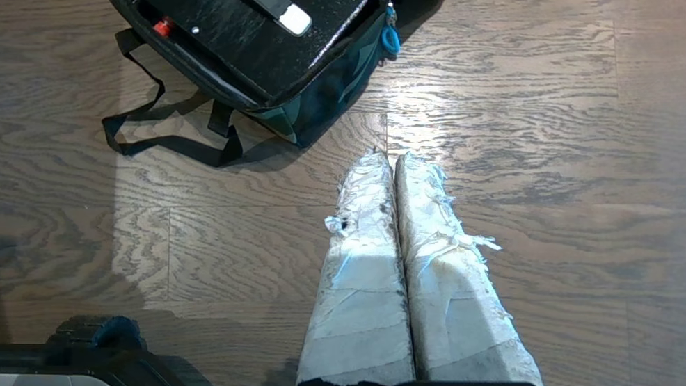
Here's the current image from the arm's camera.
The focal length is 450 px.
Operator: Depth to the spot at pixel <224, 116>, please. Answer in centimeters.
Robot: about 61.3 centimeters
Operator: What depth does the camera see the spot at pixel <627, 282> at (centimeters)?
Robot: about 58.1 centimeters
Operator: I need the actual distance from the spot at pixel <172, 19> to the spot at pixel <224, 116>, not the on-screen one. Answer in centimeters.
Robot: about 14.6 centimeters
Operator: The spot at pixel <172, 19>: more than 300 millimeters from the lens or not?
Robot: yes
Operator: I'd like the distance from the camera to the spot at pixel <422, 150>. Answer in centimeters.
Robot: about 61.1 centimeters
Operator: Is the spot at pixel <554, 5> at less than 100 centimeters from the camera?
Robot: yes
